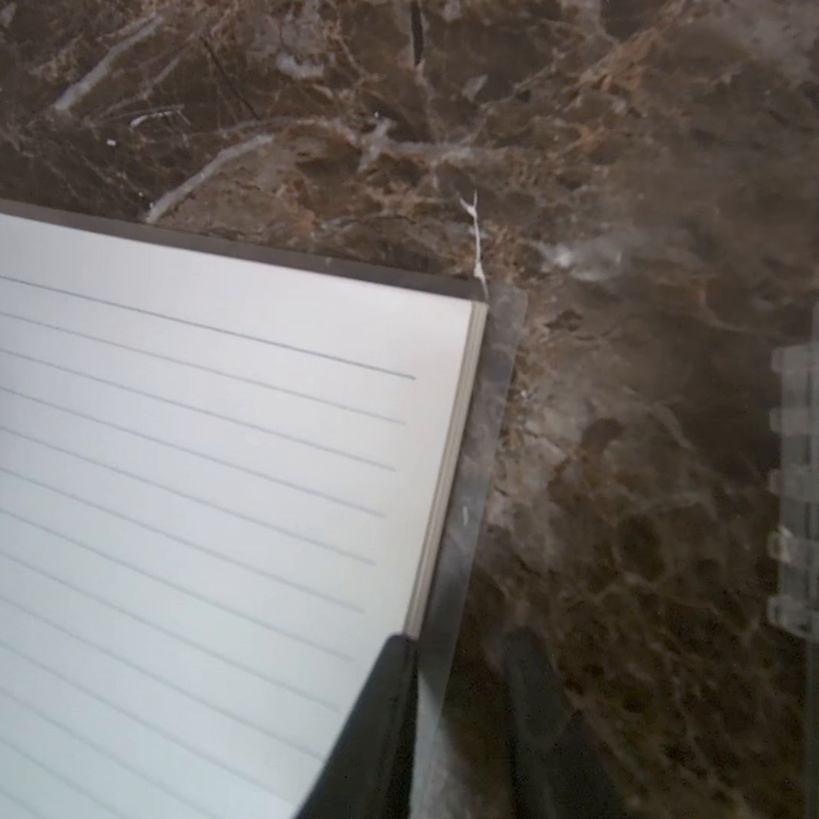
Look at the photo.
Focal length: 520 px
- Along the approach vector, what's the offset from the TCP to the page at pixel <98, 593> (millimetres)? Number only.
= 23
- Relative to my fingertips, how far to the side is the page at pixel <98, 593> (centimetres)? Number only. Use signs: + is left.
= 8.5
